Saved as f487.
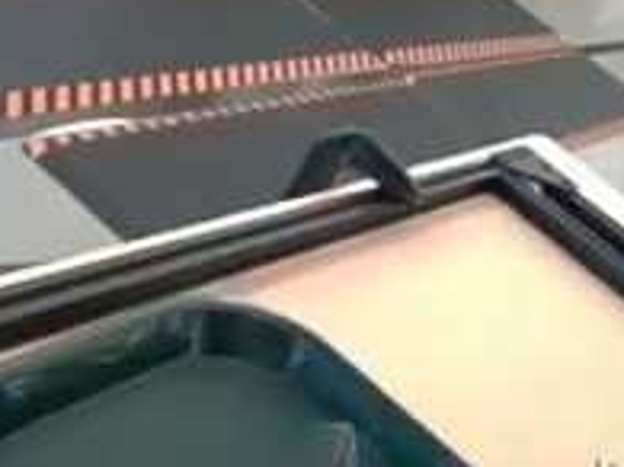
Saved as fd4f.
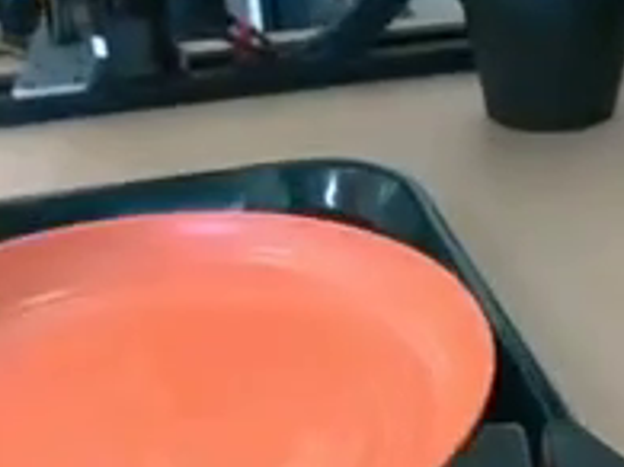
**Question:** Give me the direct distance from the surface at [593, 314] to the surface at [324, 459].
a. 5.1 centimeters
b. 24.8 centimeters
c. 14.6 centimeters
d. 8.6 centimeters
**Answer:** c

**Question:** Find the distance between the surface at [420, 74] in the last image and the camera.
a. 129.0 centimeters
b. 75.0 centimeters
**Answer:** b

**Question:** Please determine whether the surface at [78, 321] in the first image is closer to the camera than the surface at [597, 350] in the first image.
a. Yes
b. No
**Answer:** a

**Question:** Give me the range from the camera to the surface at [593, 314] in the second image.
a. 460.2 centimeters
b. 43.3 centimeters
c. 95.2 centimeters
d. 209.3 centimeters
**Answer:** b

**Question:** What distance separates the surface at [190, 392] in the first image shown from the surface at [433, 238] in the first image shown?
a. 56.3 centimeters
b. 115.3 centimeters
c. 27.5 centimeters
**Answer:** c

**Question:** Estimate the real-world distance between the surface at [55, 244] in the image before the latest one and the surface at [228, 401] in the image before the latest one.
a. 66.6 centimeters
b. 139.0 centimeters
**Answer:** b

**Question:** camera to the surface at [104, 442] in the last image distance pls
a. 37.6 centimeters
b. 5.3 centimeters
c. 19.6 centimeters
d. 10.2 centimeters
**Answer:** a

